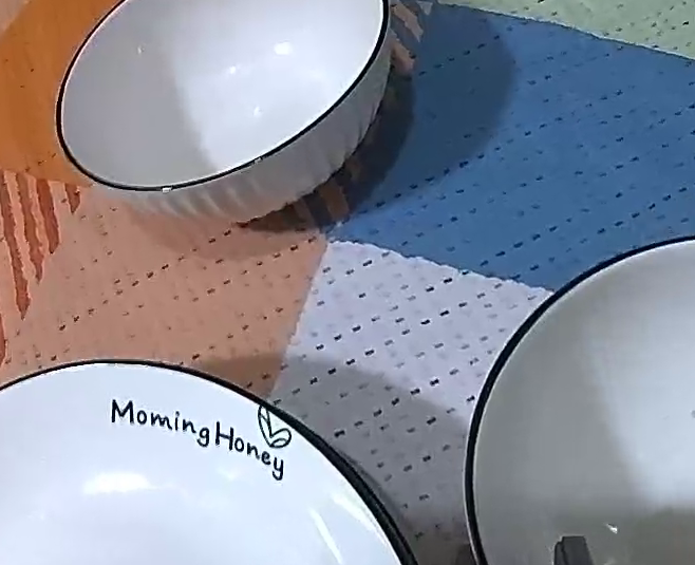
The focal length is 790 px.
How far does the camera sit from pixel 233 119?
12.07 inches

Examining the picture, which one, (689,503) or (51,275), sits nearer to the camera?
(689,503)

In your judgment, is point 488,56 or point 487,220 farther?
point 488,56

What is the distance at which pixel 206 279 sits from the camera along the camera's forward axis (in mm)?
290

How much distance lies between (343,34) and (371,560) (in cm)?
18.9

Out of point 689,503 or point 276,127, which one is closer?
point 689,503

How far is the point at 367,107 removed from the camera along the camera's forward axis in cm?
25.1

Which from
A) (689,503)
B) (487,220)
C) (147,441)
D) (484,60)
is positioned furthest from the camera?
(484,60)

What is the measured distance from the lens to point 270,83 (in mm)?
307

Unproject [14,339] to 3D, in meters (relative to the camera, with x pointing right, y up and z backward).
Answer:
(-0.137, -0.019, -0.301)

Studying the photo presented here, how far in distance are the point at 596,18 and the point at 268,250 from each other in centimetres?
16.6

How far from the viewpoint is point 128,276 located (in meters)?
0.300

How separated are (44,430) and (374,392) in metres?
0.107

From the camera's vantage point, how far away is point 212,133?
0.306 m

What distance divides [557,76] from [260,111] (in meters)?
0.117

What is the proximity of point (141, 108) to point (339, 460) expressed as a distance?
173 mm

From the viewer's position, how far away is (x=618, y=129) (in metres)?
0.280

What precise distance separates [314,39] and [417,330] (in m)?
0.123

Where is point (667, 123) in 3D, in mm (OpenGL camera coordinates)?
(117, 63, -277)

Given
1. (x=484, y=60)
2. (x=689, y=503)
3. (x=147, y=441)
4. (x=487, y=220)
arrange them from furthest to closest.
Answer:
1. (x=484, y=60)
2. (x=487, y=220)
3. (x=147, y=441)
4. (x=689, y=503)

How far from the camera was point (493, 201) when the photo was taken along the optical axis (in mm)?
277

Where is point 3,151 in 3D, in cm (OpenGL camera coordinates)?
(-17.0, 6.7, -35.7)

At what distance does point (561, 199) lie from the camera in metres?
0.271
